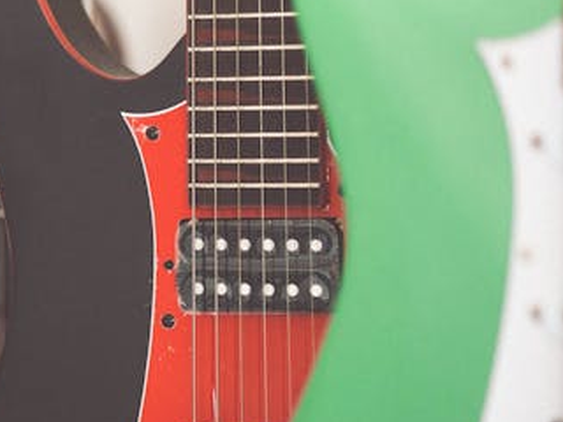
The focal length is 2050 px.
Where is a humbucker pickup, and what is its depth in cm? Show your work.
Pixel: (257, 264)
Endpoints: (176, 268), (340, 262)
Size in pixels = √((340 - 176)² + (268 - 262)²) = 164 px
True size ≈ 7.2 cm
Depth = focal length · true size / size in pixels = 2050 · 7.2 / 164 = 90.0 cm
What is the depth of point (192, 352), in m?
0.911
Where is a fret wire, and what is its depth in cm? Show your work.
Pixel: (255, 160)
Endpoints: (187, 162), (321, 160)
Size in pixels = √((321 - 187)² + (162 - 160)²) = 134 px
True size ≈ 5.9 cm
Depth = focal length · true size / size in pixels = 2050 · 5.9 / 134 = 90.3 cm
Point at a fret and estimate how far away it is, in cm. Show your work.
Pixel: (252, 122)
Endpoints: (190, 122), (321, 120)
Size in pixels = √((321 - 190)² + (122 - 120)²) = 131 px
True size ≈ 5.8 cm
Depth = focal length · true size / size in pixels = 2050 · 5.8 / 131 = 90.8 cm
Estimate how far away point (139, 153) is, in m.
0.918
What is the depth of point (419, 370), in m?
0.845
